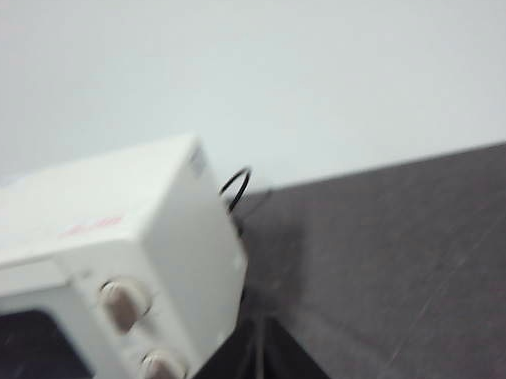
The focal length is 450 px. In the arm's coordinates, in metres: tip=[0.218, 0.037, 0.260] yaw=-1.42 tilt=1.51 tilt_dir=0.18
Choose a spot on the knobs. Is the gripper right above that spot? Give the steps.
Knobs: pixel (124, 303)
Spot straight below the gripper: below the picture
Error right in the picture ≈ -0.122 m
Error up in the picture ≈ 0.164 m
Picture right, in the arm's axes = (cos(yaw), sin(yaw)) = (cos(-1.42), sin(-1.42)) = (0.150, -0.989)
Picture up, in the arm's axes = (-sin(yaw), cos(yaw)) = (0.989, 0.150)
Move = error right * picture right + error up * picture up = -0.122 * (0.150, -0.989) + 0.164 * (0.989, 0.150) = (0.144, 0.145) m
New position = tip + move = (0.218, 0.037) + (0.144, 0.145) = (0.362, 0.182) m
Length of the move = sqrt(0.144^2 + 0.145^2) = 0.204 m
Lined up (within 0.02 m)? 0.204 >= 0.02, so no
